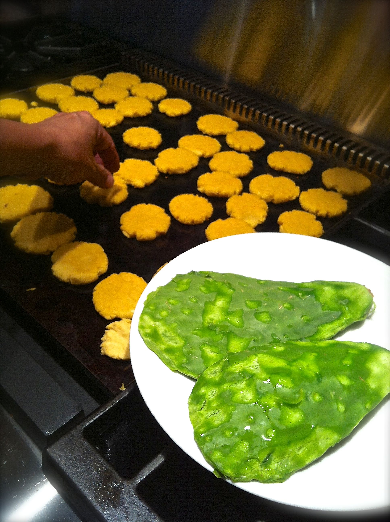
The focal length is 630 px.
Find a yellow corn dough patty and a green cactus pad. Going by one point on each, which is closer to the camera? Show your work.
Yellow corn dough patty: at (43, 232), depth ≈ 72.7 cm
Green cactus pad: at (242, 316), depth ≈ 51.2 cm
Compare the depths: 51.2 < 72.7
Answer: green cactus pad
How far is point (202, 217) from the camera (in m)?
0.765
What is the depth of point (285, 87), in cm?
87.4
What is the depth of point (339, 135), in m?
0.837
